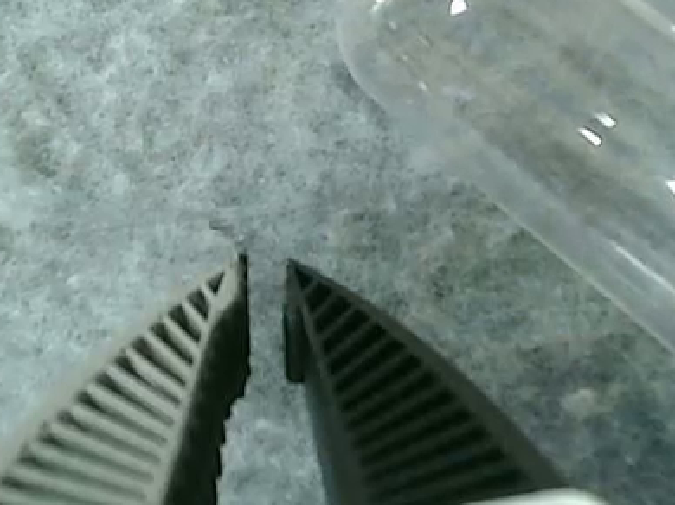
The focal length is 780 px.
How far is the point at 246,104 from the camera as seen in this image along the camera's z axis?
0.502 feet

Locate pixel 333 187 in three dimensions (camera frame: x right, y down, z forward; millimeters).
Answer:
(-1, -12, 149)

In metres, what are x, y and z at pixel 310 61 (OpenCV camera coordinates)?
(-0.005, -0.038, 0.153)

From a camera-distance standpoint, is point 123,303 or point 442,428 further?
point 123,303

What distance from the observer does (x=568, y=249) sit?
0.466 feet

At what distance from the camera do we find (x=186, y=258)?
0.150 metres

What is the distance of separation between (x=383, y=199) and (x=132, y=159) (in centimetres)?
5.1

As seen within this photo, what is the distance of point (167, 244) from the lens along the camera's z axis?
151 mm

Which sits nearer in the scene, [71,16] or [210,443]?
[210,443]

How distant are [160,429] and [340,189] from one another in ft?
0.216

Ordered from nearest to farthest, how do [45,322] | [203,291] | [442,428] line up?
[442,428], [203,291], [45,322]

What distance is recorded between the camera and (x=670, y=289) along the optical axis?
13.9cm

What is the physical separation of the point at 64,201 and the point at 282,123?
0.046 metres

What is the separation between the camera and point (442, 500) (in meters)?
0.086

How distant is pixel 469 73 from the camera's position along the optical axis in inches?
5.83

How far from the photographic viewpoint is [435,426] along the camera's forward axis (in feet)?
0.314

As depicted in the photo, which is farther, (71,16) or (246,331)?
(71,16)

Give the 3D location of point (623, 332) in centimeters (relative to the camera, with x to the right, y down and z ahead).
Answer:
(5.0, 1.4, 13.9)

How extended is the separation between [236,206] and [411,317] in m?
0.040

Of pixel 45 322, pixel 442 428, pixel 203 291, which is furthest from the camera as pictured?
pixel 45 322

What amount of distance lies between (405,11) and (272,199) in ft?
0.150

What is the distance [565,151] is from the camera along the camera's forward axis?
14.4cm

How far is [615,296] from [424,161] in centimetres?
4.2
